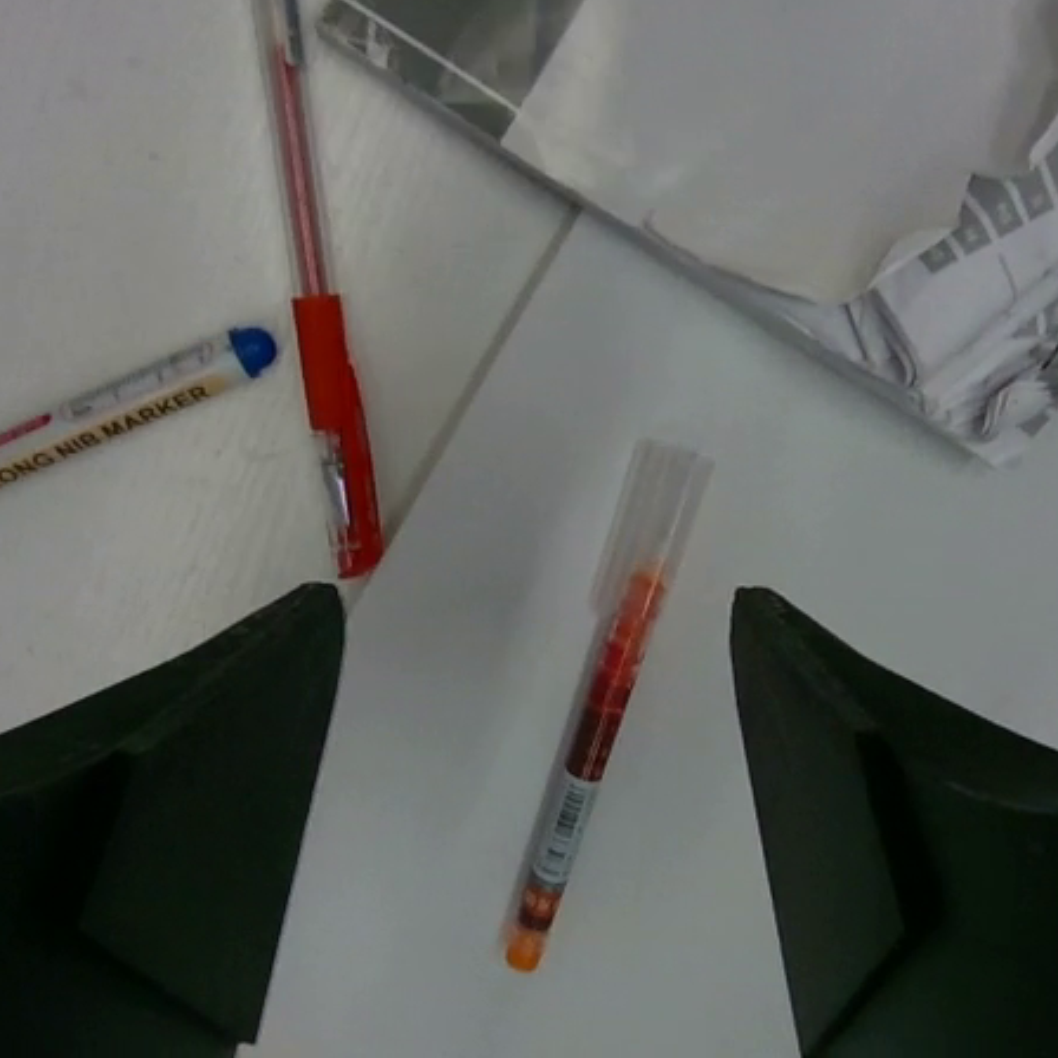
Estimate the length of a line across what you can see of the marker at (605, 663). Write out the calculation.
Real span ≈ 14.2 cm
Endpoints: (507, 959), (676, 450)
Span in pixels = √((676 − 507)² + (959 − 450)²) = 536 px
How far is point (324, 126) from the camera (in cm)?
19.4
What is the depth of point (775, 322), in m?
0.20
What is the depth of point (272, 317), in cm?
20.2
